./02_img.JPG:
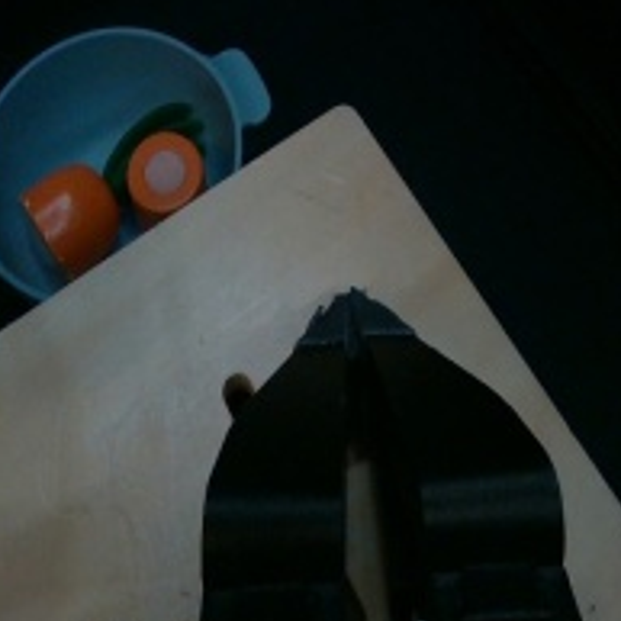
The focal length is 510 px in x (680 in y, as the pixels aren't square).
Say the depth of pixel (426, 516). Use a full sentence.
The estimated depth of pixel (426, 516) from the camera is 2.8 inches.
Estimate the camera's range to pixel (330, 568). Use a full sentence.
The distance from the camera to pixel (330, 568) is 2.8 inches.
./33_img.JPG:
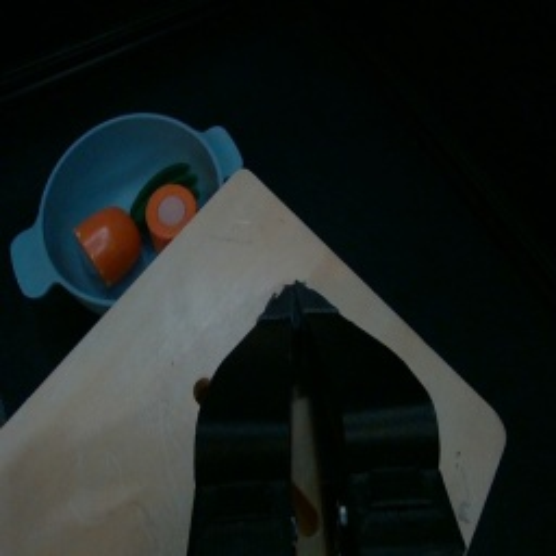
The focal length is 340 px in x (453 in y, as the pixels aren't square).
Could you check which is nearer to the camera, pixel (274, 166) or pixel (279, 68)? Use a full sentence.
Of pixel (274, 166) and pixel (279, 68), nearest the camera position is pixel (274, 166).
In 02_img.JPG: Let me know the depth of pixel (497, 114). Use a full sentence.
The z-distance from the camera to pixel (497, 114) is 14.7 inches.
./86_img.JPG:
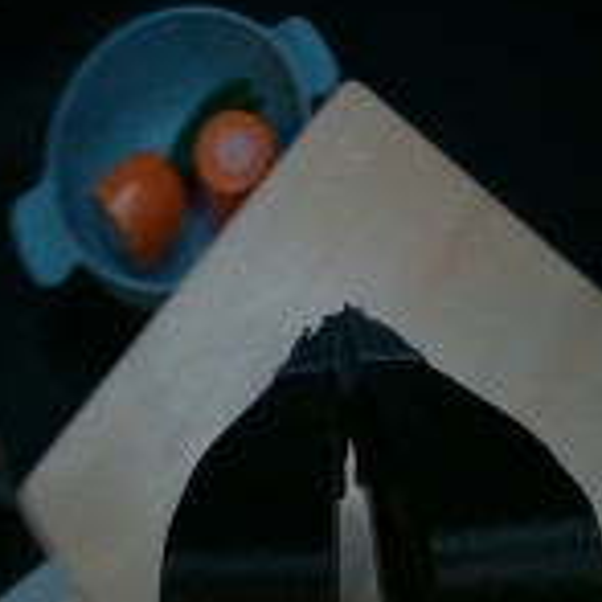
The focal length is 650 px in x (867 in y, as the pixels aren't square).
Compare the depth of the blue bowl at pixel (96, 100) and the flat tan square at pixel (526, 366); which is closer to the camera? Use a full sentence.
Of the blue bowl at pixel (96, 100) and the flat tan square at pixel (526, 366), the camera is closer to the flat tan square.
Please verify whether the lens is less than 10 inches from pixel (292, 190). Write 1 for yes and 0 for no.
1
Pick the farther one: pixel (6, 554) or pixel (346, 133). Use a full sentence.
From the camera's viewpoint, the farther of pixel (6, 554) and pixel (346, 133) is pixel (6, 554).
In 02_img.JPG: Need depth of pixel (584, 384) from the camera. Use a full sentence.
The camera depth at pixel (584, 384) is 12.1 inches.
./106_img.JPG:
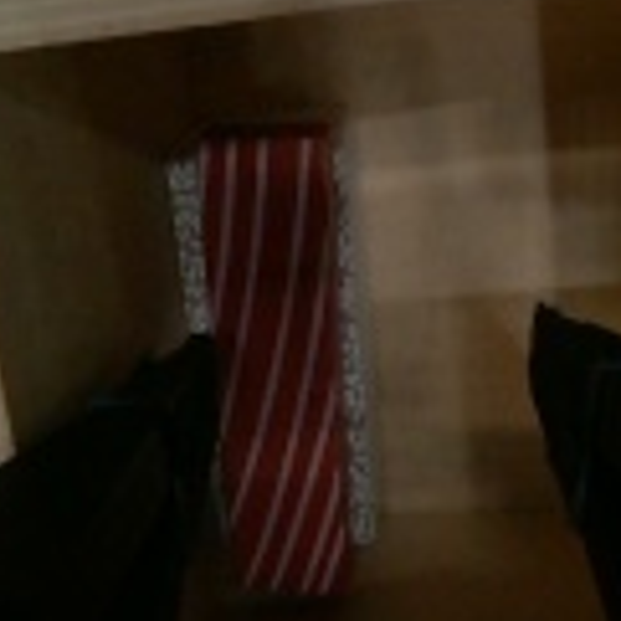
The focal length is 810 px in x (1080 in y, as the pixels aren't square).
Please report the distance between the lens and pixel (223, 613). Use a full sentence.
From where the picture was taken, pixel (223, 613) is about 7.2 inches away.
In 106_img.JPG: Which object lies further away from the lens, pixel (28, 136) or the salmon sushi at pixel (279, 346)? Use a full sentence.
Between the salmon sushi at pixel (279, 346) and pixel (28, 136), the one that lies farther from the camera is the salmon sushi at pixel (279, 346).
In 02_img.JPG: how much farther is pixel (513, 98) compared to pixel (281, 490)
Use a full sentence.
The range offset of pixel (513, 98) beyond pixel (281, 490) is 12.1 inches.
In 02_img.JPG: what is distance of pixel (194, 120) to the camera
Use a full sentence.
The depth of pixel (194, 120) is 11.5 inches.
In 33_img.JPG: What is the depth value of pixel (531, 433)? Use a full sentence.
In camera coordinates, pixel (531, 433) has a depth of 11.3 inches.
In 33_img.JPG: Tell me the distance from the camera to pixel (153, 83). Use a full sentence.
Along the camera's viewing axis, pixel (153, 83) is 15.0 inches out.
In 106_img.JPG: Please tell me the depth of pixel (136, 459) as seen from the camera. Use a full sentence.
From the lens, pixel (136, 459) is about 4.0 inches away.
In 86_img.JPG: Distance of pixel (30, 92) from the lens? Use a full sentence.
The distance between the lens and pixel (30, 92) is 15.2 inches.
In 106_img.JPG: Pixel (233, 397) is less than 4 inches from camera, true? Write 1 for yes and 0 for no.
0
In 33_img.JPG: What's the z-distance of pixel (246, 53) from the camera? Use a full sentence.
Measured from the camera, pixel (246, 53) is 16.5 inches away.
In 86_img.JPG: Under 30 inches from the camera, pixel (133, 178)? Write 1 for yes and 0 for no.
1
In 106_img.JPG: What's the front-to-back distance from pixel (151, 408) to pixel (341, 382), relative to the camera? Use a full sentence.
The depth of pixel (341, 382) exceeds that of pixel (151, 408) by 2.3 inches.
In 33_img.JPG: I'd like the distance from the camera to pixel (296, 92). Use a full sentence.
Pixel (296, 92) lies at roughly 15.8 inches from the camera.
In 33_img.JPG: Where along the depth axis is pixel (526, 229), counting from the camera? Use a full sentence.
The estimated depth of pixel (526, 229) from the camera is 13.6 inches.
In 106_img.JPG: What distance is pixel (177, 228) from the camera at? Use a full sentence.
From the lens, pixel (177, 228) is about 6.7 inches away.
